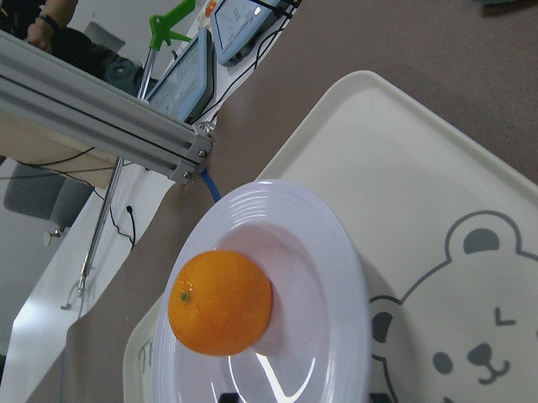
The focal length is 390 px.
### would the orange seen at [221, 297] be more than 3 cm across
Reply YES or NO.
YES.

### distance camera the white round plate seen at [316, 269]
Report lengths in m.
Approximately 0.173 m.

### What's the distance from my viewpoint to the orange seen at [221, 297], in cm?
Roughly 19.4 cm from the viewpoint.

